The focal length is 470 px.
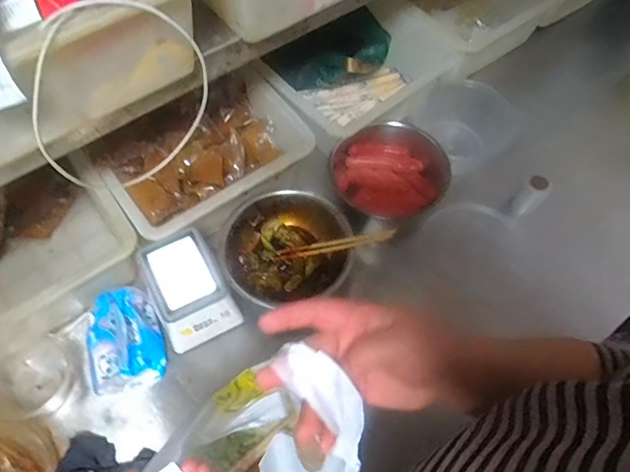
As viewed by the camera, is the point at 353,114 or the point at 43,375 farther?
the point at 353,114

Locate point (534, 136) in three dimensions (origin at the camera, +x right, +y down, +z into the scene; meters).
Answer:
(0.424, -0.192, 0.914)

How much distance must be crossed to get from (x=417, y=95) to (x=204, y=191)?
0.41 meters

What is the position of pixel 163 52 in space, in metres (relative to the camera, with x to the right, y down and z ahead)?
(-0.141, -0.171, 0.432)

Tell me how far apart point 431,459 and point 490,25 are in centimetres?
98.8

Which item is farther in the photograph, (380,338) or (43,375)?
(43,375)

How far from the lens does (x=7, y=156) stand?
1.344ft

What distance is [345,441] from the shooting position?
329mm

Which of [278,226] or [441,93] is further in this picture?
[441,93]

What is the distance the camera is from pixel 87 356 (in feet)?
2.05

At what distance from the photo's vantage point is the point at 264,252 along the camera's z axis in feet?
2.31

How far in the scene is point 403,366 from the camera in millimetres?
329

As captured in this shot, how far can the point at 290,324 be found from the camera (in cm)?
32.5

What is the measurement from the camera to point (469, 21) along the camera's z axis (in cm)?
102.9

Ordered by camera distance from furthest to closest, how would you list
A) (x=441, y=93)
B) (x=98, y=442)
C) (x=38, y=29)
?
(x=441, y=93), (x=98, y=442), (x=38, y=29)

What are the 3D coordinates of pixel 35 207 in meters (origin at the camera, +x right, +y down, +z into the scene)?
(-0.427, -0.043, 0.707)

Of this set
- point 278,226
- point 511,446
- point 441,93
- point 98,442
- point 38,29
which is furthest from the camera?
point 441,93

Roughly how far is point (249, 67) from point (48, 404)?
569 mm

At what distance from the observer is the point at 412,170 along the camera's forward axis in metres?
0.74

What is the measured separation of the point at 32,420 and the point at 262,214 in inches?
15.81

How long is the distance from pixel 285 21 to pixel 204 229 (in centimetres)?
35.1

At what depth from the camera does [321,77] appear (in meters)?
0.82

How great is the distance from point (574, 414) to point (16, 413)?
622 mm
